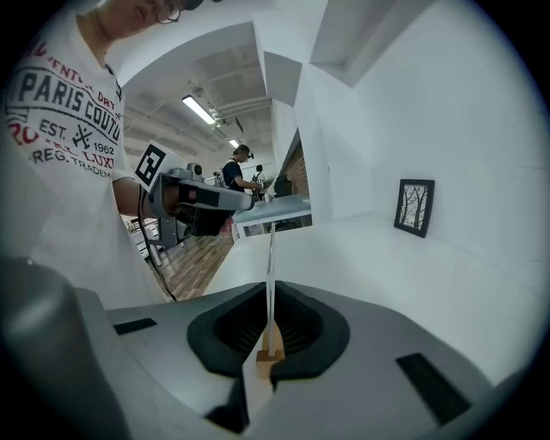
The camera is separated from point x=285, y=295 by 3in.
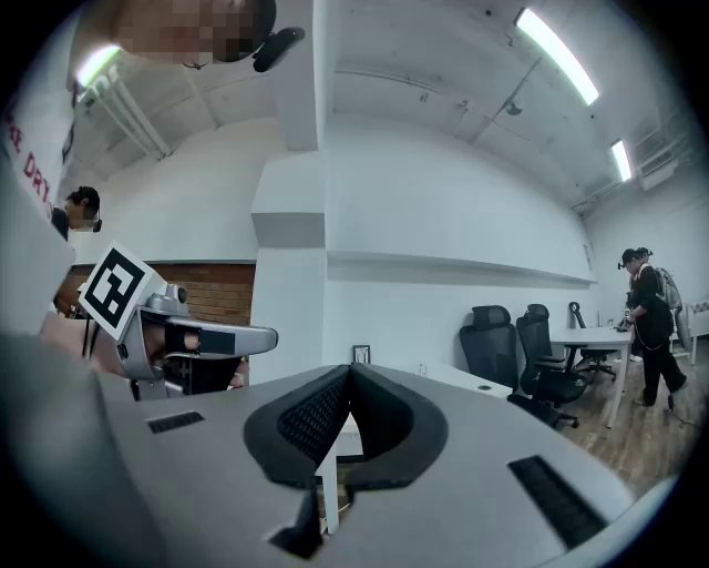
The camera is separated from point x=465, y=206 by 46in.
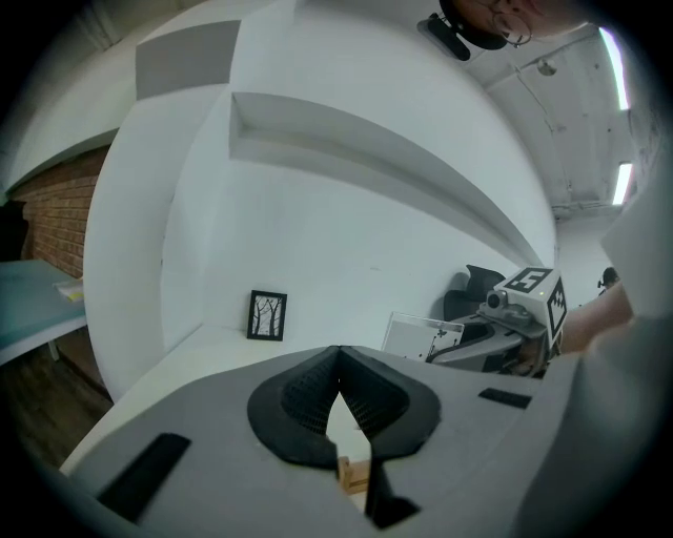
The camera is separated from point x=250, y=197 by 18in.
